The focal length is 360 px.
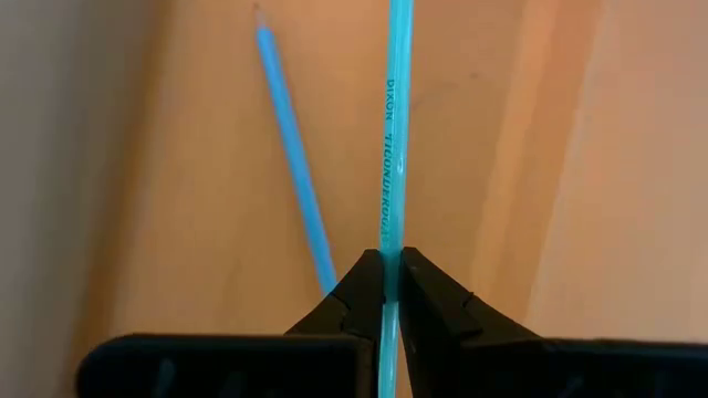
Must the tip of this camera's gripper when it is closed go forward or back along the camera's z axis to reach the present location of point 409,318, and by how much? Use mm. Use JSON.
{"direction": "back", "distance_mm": 26}

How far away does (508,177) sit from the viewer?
143 mm

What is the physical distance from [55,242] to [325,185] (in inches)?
3.96

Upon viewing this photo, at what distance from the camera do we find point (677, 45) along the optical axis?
0.145 metres

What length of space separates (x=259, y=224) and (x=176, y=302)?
0.045 metres

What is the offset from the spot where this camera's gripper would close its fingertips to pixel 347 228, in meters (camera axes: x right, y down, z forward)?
(-0.014, -0.009, 0.032)

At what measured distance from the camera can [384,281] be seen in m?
0.089

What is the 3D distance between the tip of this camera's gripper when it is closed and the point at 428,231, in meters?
0.038

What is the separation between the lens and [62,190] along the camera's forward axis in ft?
0.424

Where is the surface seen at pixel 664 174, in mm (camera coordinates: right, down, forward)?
(126, -12, 146)

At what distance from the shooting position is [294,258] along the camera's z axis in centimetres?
14.1

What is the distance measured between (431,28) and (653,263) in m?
0.132

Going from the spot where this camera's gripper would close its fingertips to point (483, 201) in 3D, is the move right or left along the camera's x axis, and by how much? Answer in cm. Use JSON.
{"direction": "right", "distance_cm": 4.1}

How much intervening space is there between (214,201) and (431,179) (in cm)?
8.6

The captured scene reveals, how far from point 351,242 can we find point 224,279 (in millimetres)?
52

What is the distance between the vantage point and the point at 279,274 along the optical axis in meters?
0.140

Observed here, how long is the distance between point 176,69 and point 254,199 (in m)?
0.059

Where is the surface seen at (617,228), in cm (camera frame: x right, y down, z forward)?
(10.7, 1.1, 14.6)

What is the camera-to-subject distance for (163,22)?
137 mm

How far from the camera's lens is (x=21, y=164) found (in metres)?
0.126

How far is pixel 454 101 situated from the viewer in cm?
14.2

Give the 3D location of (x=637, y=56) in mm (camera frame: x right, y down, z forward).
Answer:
(115, -60, 145)
